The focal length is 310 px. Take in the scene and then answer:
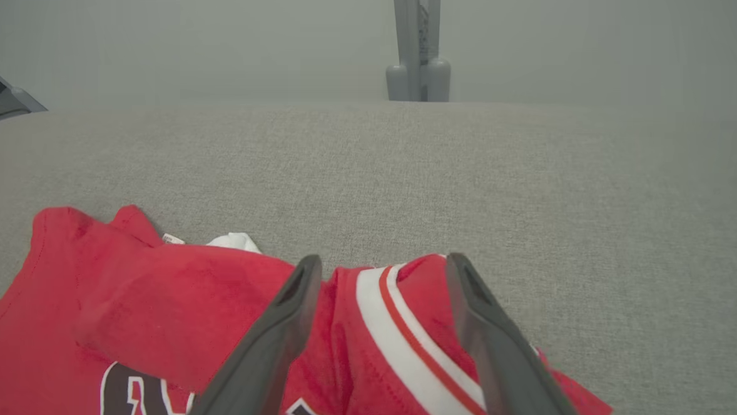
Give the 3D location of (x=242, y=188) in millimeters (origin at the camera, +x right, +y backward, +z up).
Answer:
(-103, -257, 16)

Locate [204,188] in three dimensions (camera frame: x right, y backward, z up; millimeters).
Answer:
(-137, -263, 15)

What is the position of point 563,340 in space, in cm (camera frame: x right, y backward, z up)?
(10.7, -16.3, -7.3)

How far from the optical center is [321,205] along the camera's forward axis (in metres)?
0.235

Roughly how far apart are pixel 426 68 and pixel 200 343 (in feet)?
1.799

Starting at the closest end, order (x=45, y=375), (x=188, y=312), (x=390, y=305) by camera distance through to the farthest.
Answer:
(x=390, y=305), (x=188, y=312), (x=45, y=375)

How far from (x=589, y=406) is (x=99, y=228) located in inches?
12.50

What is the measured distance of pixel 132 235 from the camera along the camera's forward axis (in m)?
0.224

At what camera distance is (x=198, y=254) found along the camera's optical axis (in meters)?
0.153

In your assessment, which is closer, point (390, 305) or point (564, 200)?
point (390, 305)

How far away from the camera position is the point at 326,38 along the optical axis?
20.86 inches

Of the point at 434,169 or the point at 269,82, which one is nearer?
the point at 434,169

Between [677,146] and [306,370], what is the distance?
0.322 meters

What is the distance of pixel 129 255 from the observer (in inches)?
8.11

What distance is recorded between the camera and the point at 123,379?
16.2 cm

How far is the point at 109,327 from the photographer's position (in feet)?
0.507

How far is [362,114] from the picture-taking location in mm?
303

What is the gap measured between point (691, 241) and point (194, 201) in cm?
35.8

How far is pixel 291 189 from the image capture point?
0.250 m

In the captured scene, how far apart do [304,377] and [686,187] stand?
11.27 inches

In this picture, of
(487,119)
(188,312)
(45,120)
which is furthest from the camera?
(45,120)

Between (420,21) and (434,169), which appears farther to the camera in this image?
(420,21)

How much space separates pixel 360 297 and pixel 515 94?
1.884 feet
